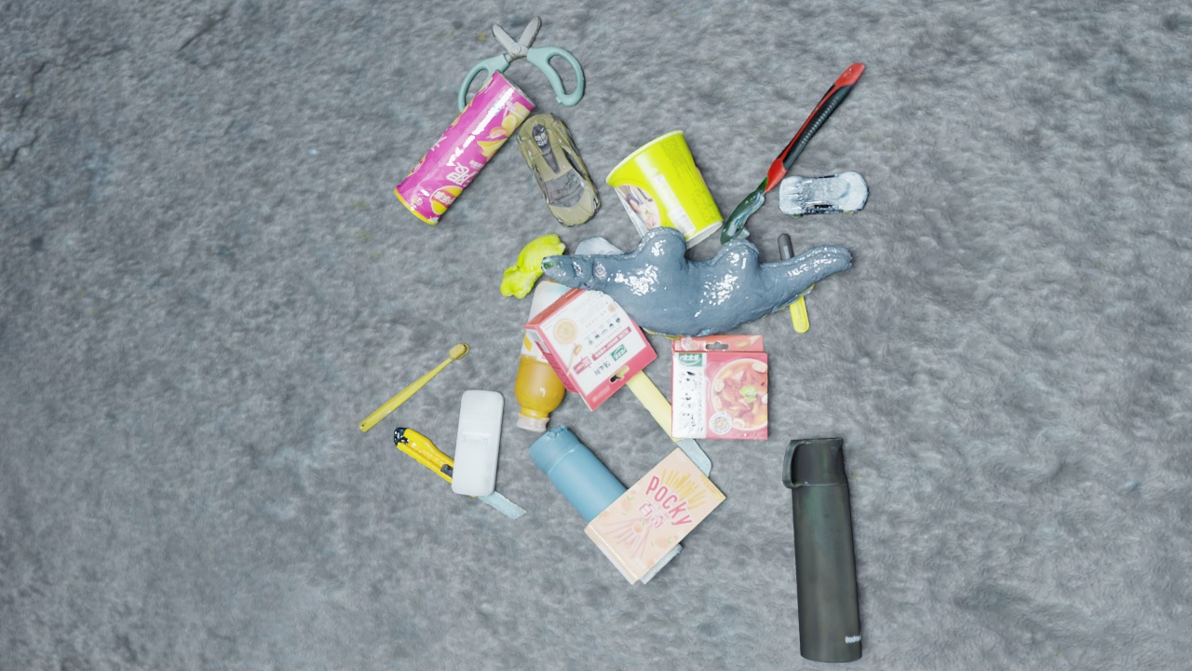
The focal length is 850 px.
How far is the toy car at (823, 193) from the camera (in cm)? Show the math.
Opposite edges: (778, 196), (868, 191)
True size ≈ 10.8 cm
Size in the image = √((868 − 778)² + (196 − 191)²) = 90 px
Distance = focal length × true size / size in the image = 850 × 10.8 / 90 = 102.0 cm
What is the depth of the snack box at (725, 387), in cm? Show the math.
Opposite edges: (720, 335), (720, 439)
True size ≈ 12.4 cm
Size in the image = 439 − 335 = 104 px
Distance = focal length × true size / size in the image = 850 × 12.4 / 104 = 101.3 cm
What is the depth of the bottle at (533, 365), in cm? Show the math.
Opposite edges: (555, 283), (534, 432)
True size ≈ 19.0 cm
Size in the image = √((555 − 534)² + (432 − 283)²) = 150 px
Distance = focal length × true size / size in the image = 850 × 19.0 / 150 = 107.7 cm
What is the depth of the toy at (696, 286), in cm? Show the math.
Opposite edges: (542, 267), (850, 255)
True size ≈ 36.1 cm
Size in the image = √((850 − 542)² + (267 − 255)²) = 308 px
Distance = focal length × true size / size in the image = 850 × 36.1 / 308 = 99.6 cm
